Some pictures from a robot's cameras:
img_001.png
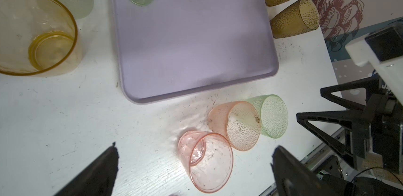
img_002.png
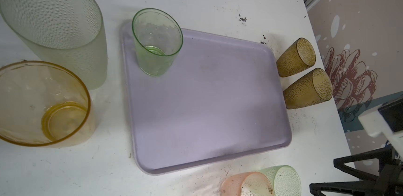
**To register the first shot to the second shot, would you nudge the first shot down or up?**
down

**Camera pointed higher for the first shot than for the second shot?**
no

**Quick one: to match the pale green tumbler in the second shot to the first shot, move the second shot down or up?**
up

